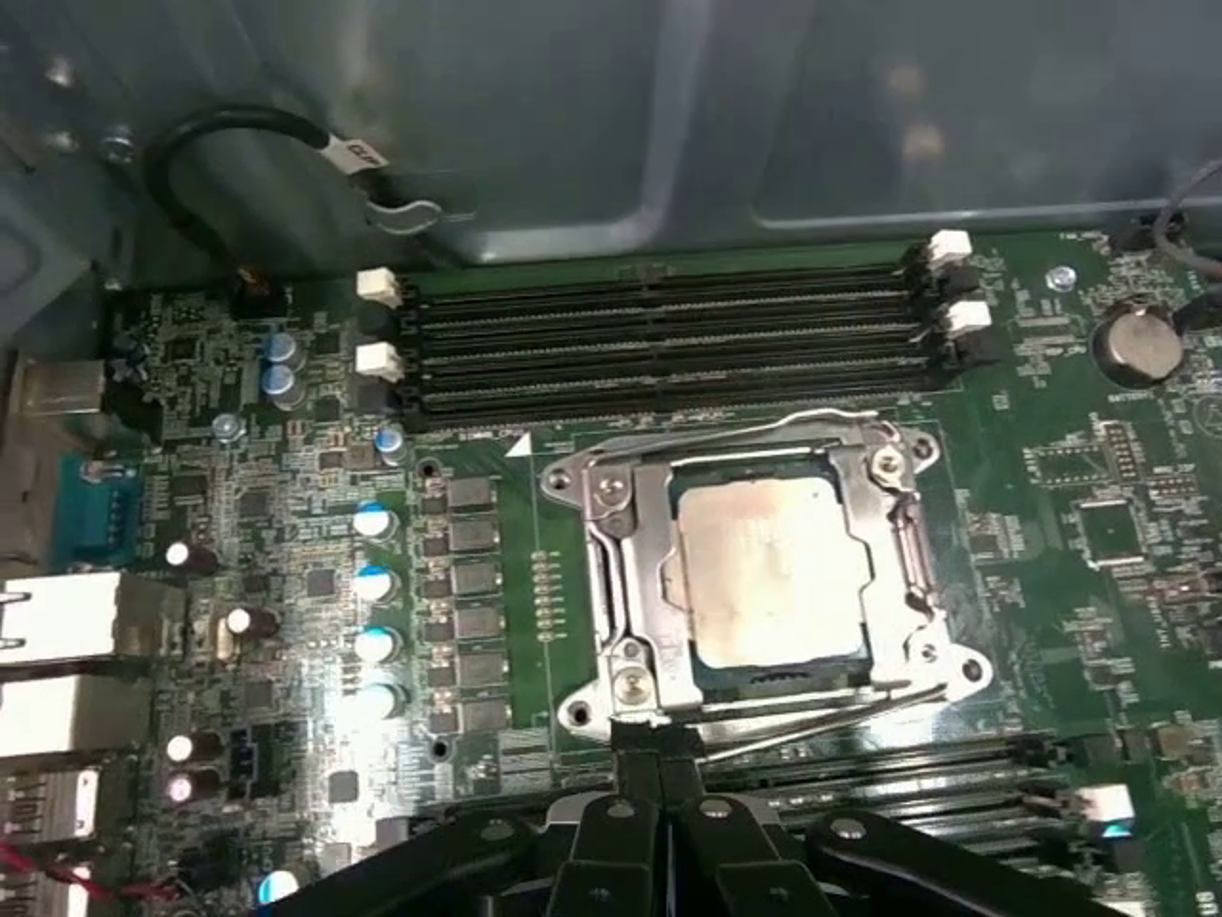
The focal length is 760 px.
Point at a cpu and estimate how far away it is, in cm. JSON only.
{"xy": [768, 570], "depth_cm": 17.9}
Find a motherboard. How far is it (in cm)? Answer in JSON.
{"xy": [497, 574], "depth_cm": 18.2}
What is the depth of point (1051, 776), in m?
0.169
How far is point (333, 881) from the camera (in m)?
0.094
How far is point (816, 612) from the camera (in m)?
0.177
